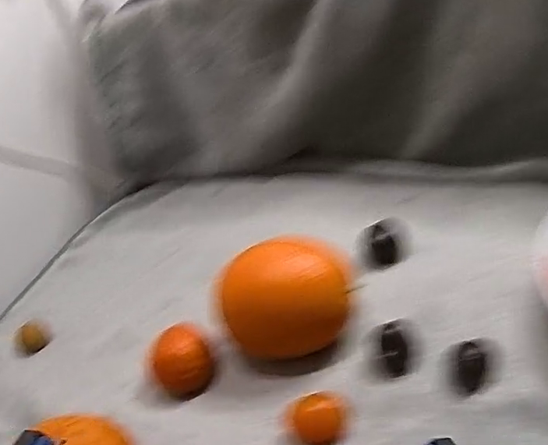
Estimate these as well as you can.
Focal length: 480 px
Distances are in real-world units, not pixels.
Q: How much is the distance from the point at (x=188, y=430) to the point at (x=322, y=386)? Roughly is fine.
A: 75 millimeters
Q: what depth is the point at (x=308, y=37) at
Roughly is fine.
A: 346 millimeters
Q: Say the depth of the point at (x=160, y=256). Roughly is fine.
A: 395 millimeters
